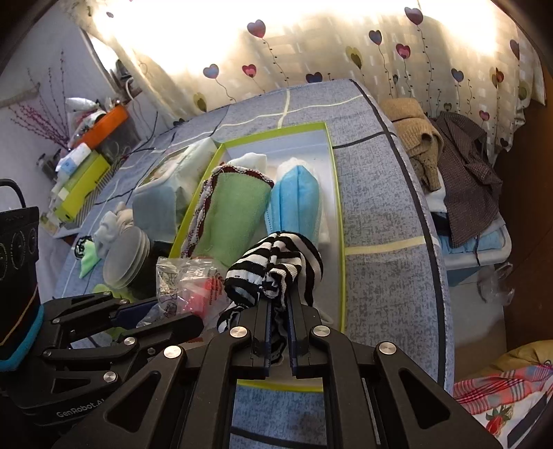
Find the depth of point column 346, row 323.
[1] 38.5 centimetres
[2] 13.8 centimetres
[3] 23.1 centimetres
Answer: [2]
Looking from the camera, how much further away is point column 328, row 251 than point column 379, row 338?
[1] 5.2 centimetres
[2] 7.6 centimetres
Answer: [1]
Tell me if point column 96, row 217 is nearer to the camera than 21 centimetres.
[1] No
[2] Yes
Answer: [1]
